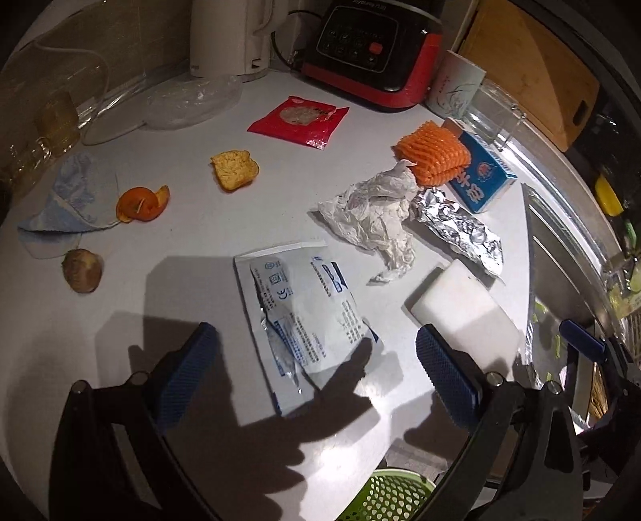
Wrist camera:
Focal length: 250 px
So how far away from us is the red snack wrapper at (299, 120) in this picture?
9.9 inches or so.

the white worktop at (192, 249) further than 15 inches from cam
No

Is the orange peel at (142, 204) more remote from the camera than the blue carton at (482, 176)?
No

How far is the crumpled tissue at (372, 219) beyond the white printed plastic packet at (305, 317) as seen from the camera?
The crumpled tissue at (372, 219) is 1.4 inches farther back.

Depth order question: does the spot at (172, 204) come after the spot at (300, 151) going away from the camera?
No

